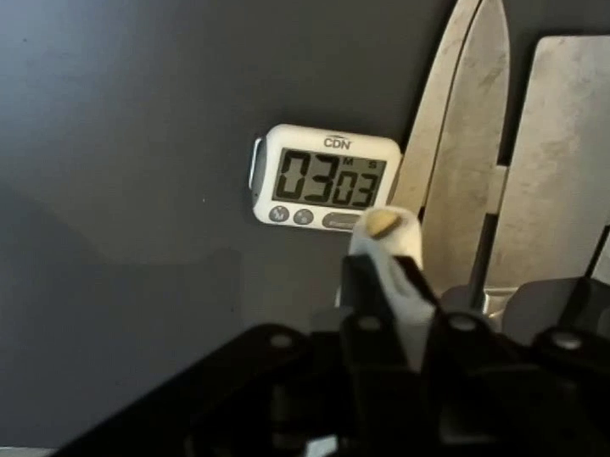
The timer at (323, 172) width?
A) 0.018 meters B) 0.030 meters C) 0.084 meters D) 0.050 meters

C) 0.084 meters

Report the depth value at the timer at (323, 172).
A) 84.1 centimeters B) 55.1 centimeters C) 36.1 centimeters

C) 36.1 centimeters

